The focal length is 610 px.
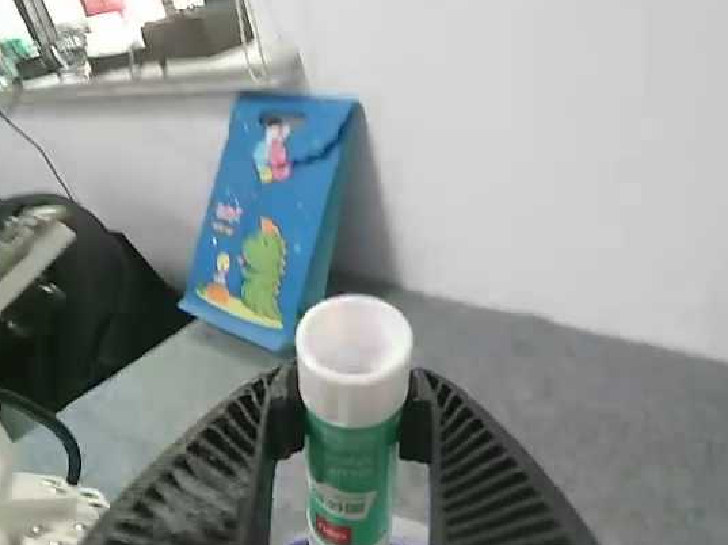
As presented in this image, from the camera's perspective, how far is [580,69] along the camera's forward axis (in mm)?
464

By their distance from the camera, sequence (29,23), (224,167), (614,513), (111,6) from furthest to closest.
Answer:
(29,23)
(111,6)
(224,167)
(614,513)

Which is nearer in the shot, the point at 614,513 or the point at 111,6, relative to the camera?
the point at 614,513

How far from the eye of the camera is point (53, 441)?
627 millimetres

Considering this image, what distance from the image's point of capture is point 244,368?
65.3 cm

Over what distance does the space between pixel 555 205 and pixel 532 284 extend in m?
0.092

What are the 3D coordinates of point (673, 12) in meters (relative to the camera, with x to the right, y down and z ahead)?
(0.209, -0.176, 0.405)

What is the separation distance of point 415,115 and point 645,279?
25.9cm

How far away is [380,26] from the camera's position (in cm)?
56.6

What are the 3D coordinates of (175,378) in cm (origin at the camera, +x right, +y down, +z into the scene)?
(-20.2, 11.4, 67.0)

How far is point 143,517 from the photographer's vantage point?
0.275 ft

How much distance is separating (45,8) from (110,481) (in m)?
0.845

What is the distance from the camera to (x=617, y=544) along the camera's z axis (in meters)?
0.371

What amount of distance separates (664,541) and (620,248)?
0.238 m

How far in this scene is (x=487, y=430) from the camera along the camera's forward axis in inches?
4.09

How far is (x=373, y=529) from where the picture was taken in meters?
0.138

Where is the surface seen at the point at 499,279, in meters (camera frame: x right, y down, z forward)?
(0.138, 0.008, 0.616)

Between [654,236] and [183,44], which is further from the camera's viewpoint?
[183,44]

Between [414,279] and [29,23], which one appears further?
[29,23]

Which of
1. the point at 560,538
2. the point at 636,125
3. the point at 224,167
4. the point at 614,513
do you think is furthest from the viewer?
the point at 224,167

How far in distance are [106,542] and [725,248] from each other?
0.488 metres

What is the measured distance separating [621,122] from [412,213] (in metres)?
0.244

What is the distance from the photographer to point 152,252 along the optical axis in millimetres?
1062
